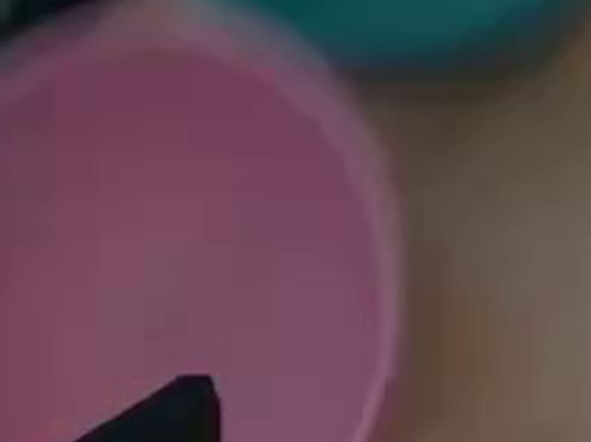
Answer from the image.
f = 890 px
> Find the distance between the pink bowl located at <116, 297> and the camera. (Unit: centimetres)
29.1 centimetres
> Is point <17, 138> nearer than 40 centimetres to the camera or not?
Yes
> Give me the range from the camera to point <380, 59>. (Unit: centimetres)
22.7 centimetres
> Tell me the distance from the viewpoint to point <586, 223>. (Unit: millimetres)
253 millimetres
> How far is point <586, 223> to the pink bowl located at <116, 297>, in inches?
5.8 inches
